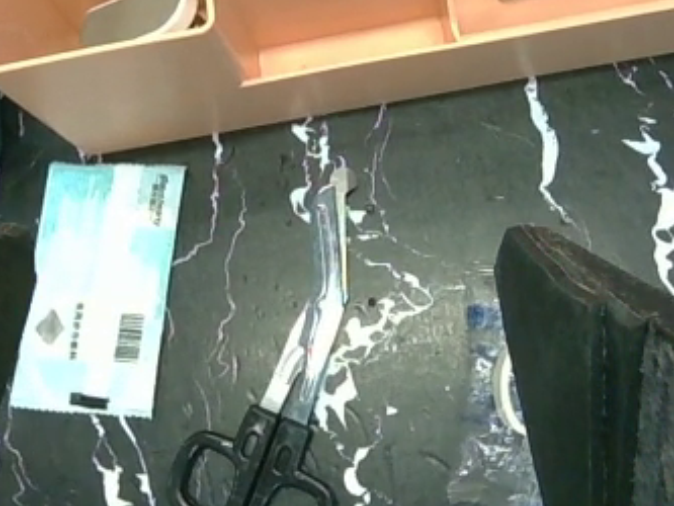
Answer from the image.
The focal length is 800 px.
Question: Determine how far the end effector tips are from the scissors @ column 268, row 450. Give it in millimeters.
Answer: From the end effector fingertips to the scissors @ column 268, row 450 it is 170 mm.

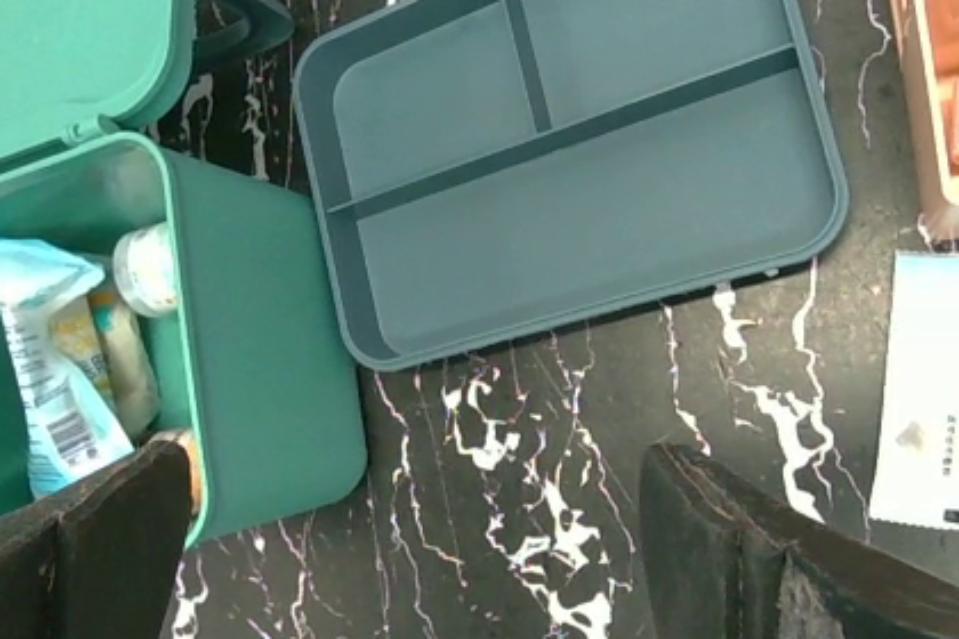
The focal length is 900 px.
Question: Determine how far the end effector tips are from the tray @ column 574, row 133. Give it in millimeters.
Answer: From the end effector fingertips to the tray @ column 574, row 133 it is 256 mm.

